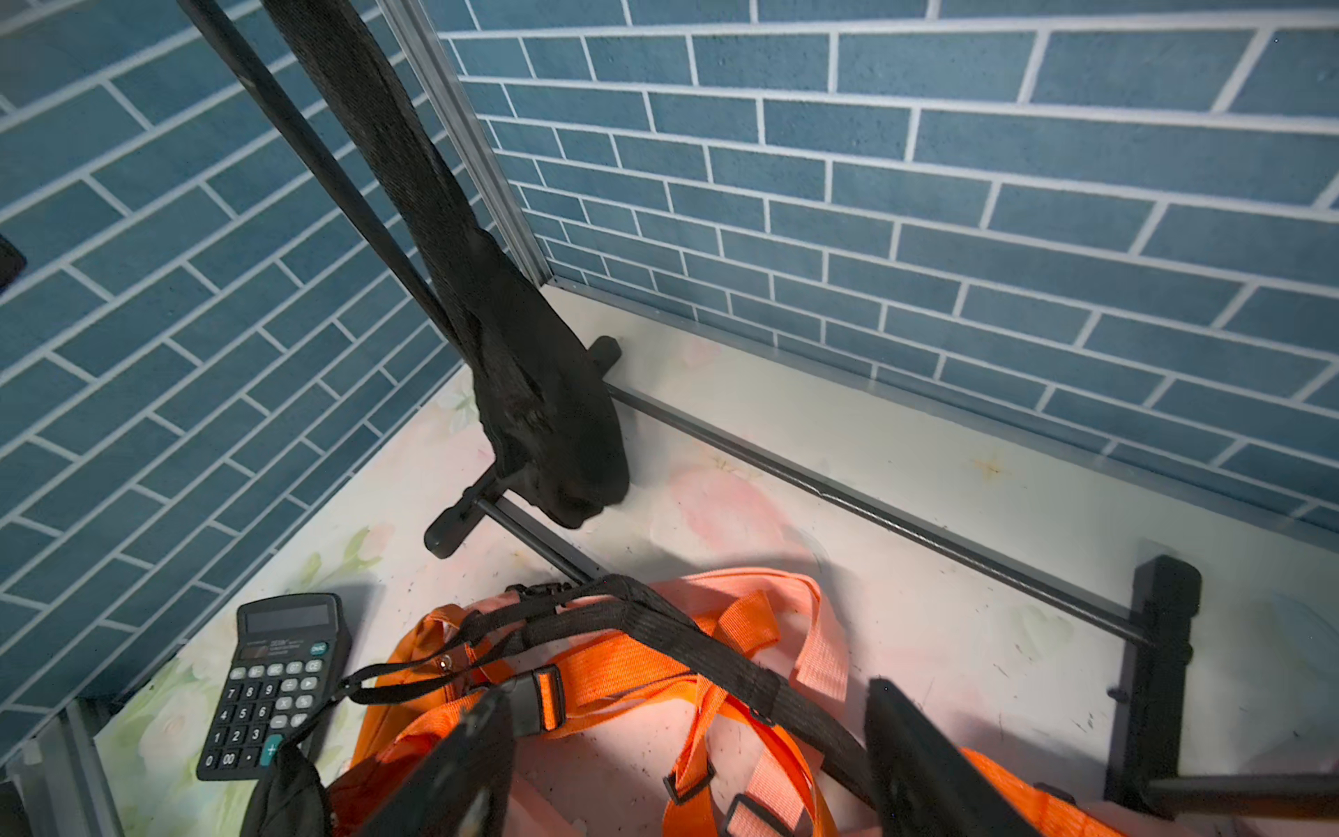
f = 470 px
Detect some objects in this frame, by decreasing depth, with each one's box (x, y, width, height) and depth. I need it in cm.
1. black calculator: [196, 593, 154, 188]; 45.2 cm
2. orange safety harness: [328, 568, 789, 269]; 36.4 cm
3. black strap: [351, 599, 521, 205]; 32.4 cm
4. black metal rack: [178, 0, 1161, 819]; 29.0 cm

